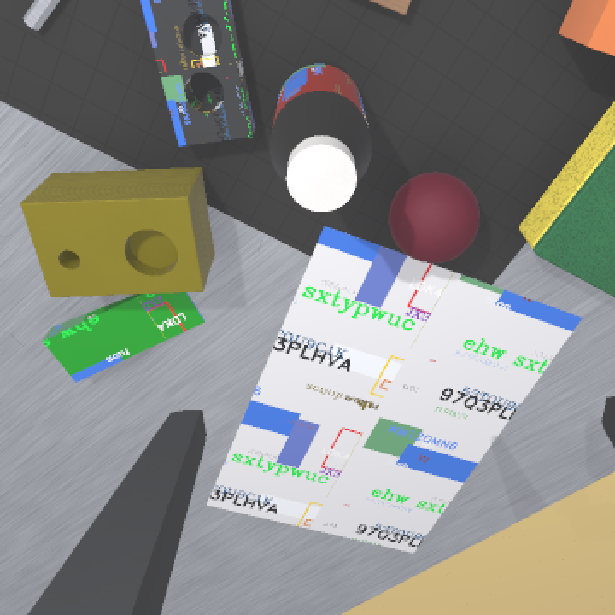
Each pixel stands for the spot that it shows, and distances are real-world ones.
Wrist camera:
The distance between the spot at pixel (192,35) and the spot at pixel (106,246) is 13.0 centimetres.
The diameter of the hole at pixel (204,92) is 2.2 centimetres.
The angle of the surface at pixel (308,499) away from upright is 90 degrees.
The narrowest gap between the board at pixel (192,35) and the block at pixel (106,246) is 2.0 centimetres.
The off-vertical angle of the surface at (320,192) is 90 degrees.
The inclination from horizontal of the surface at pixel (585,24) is 90 degrees.
